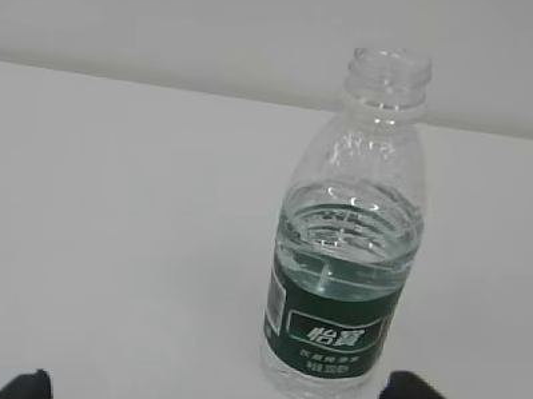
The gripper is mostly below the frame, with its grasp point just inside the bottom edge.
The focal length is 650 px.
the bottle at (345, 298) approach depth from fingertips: 14.1 centimetres.
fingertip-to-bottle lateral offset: 5.9 centimetres to the right.
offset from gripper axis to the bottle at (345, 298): 5.9 centimetres to the right and 5.5 centimetres down.
